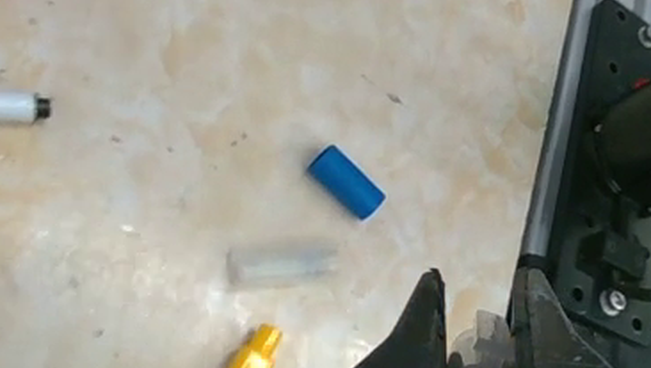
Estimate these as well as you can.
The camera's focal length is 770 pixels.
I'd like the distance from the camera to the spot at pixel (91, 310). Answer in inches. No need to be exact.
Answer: around 11 in
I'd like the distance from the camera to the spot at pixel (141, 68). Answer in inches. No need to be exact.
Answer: around 12 in
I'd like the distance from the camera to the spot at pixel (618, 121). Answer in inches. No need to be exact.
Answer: around 15 in
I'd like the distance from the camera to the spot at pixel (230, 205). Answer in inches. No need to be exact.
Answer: around 12 in
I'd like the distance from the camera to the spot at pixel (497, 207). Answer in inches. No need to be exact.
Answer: around 14 in
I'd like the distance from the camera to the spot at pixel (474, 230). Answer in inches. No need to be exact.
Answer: around 14 in
